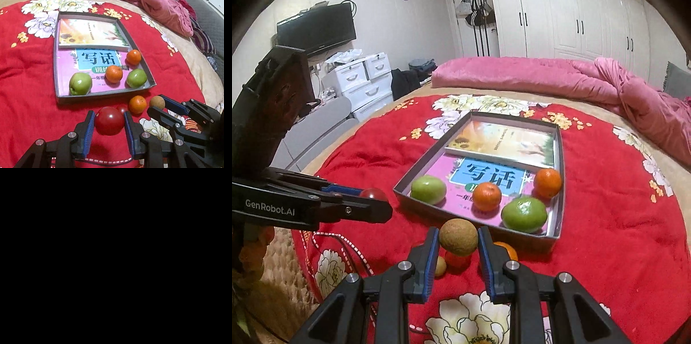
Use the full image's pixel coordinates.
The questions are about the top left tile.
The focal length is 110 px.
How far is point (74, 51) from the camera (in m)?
0.255
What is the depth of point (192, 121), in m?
0.293
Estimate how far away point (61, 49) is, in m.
0.243
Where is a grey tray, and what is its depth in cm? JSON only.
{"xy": [105, 94], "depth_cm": 19.8}
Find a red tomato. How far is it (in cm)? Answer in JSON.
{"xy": [109, 121], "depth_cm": 10.3}
